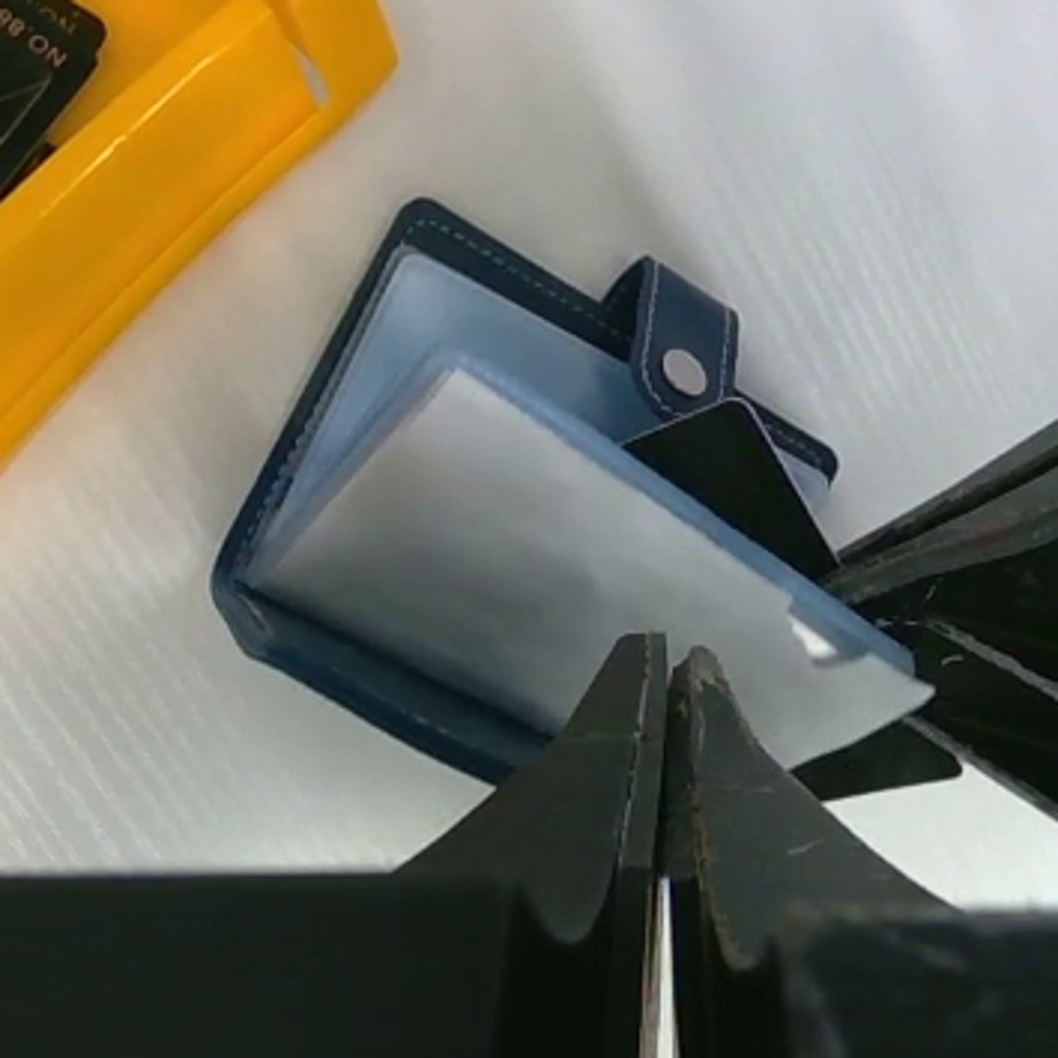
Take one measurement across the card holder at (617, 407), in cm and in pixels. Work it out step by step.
Physical size ≈ 12.0 cm
Opposite edges: (309, 384), (916, 707)
Apparent size = √((916 - 309)² + (707 - 384)²) = 688 px
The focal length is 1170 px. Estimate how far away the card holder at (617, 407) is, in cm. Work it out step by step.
Depth = focal length × physical size / apparent size = 1170 × 12.0 / 688 = 20.4 cm
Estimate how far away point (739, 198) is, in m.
0.249
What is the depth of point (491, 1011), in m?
0.034
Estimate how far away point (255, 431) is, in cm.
20.8
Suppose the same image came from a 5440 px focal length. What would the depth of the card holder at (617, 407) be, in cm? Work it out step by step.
Depth = focal length × physical size / apparent size = 5440 × 12.0 / 688 = 94.9 cm
